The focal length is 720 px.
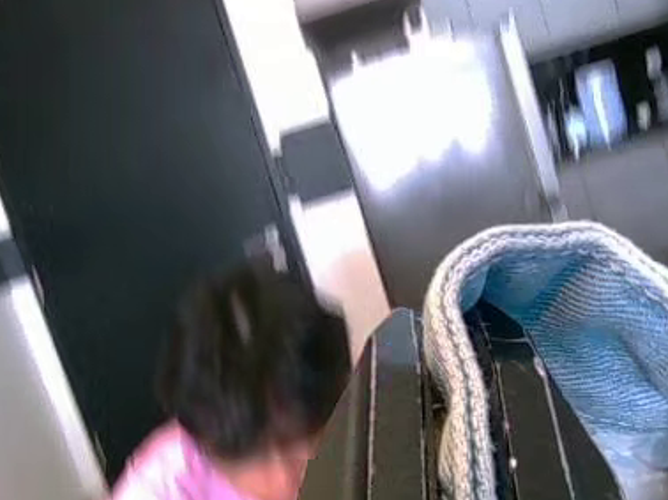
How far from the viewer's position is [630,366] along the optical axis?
100 millimetres

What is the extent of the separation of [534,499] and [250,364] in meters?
0.601

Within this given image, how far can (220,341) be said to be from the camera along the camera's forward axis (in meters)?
0.670

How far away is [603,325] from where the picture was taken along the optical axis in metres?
0.099

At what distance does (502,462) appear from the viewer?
0.240 feet

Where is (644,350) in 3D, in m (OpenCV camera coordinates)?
(0.043, 0.014, 0.096)

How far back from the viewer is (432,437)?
0.076m

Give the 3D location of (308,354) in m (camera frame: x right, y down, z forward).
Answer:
(-0.023, 0.095, 0.661)

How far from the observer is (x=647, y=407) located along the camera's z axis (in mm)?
102

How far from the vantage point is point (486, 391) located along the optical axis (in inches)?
3.10

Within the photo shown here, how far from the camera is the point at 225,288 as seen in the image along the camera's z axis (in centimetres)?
69.7

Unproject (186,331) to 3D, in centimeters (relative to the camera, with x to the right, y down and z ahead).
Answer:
(-13.9, 7.6, 69.0)

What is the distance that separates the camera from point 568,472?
7.0 cm
